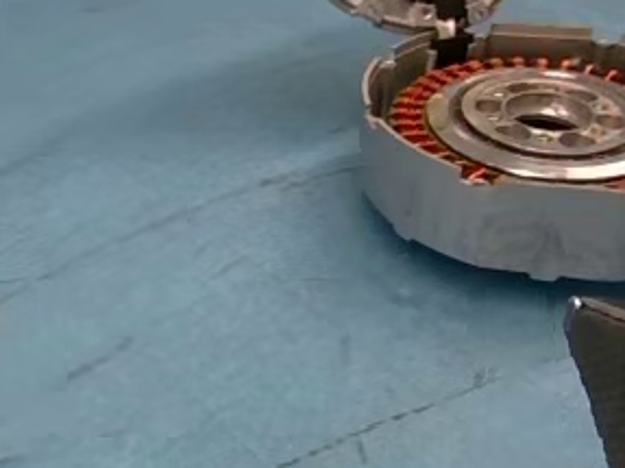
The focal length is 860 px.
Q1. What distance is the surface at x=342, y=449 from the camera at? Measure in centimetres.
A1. 16.6 centimetres

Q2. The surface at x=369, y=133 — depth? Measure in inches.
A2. 8.4 inches

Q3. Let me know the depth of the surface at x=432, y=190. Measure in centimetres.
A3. 20.0 centimetres

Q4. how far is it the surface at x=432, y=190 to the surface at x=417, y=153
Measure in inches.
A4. 0.4 inches

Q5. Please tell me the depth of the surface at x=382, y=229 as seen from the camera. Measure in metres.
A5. 0.227 metres

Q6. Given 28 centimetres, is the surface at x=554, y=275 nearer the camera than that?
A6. yes

